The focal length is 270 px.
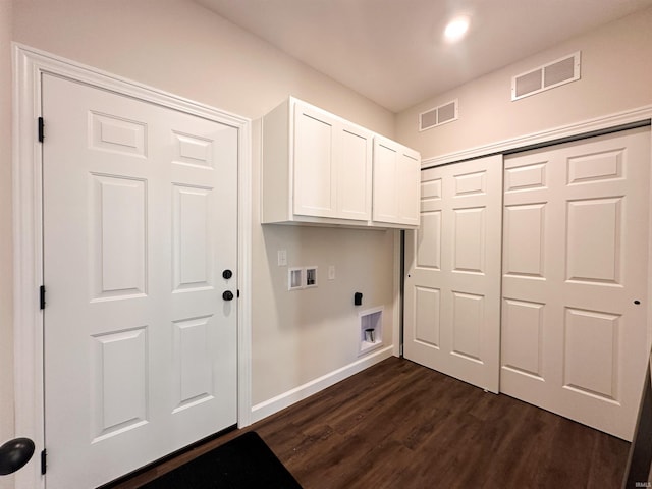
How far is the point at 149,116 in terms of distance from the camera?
153 centimetres

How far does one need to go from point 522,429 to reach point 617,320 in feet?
3.28

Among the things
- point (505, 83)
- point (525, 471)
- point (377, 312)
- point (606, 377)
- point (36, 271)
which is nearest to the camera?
point (36, 271)

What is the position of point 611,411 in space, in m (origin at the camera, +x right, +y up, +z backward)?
(1.97, -1.15, -1.86)

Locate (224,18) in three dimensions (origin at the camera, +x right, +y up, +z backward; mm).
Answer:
(-676, 1506, -1805)

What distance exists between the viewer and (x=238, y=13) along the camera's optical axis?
177 cm

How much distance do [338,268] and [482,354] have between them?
4.93ft

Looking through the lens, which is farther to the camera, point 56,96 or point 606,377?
point 606,377

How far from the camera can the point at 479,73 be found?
7.78 ft

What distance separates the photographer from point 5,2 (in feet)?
3.53

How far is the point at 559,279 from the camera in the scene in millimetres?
2074

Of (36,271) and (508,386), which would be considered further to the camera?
(508,386)

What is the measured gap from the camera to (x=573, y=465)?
162 cm

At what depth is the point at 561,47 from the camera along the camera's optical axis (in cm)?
200

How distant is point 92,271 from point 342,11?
2.15m

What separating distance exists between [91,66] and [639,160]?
10.7 ft

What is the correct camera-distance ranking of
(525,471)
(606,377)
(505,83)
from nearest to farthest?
(525,471)
(606,377)
(505,83)

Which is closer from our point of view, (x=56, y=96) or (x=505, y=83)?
(x=56, y=96)

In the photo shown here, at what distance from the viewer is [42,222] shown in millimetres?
1266

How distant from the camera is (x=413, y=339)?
2.96m

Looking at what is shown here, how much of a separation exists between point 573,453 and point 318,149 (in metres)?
2.55

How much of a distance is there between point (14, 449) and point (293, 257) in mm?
1723

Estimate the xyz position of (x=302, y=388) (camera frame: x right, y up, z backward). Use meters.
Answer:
(-0.20, -1.19, -2.23)
